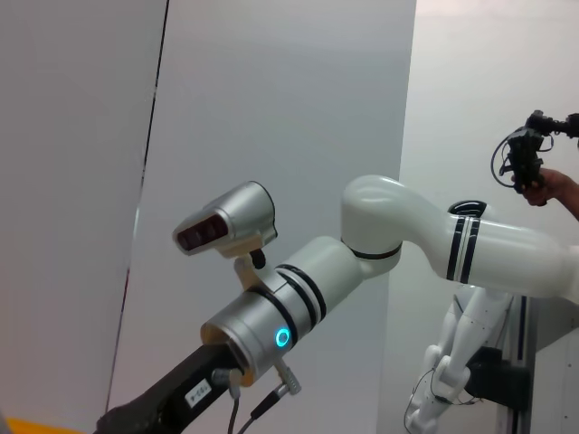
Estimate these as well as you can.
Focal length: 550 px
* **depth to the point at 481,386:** 1.92 m.
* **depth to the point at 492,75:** 2.61 m.
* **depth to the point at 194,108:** 0.88 m.
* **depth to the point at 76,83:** 0.70 m.
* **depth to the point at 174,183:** 0.87 m.
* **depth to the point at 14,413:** 0.64 m.
